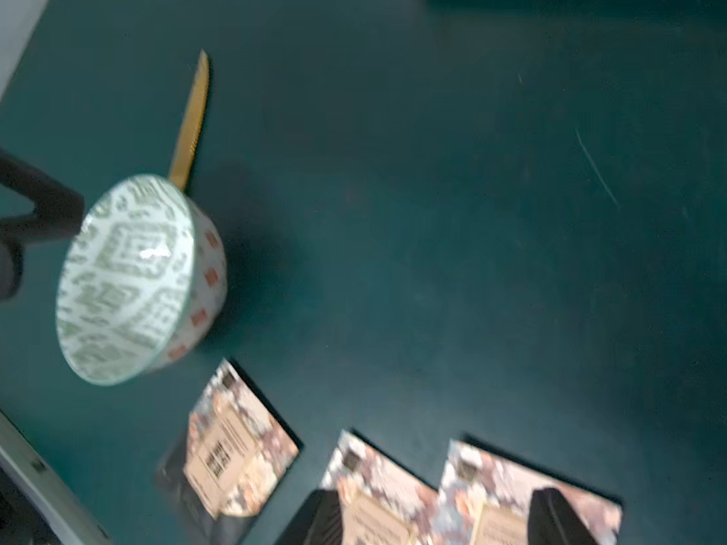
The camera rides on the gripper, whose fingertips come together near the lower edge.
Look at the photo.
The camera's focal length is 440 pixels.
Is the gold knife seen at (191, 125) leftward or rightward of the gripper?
Should be left.
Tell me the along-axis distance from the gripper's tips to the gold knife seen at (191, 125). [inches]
Around 12.0 inches forward.
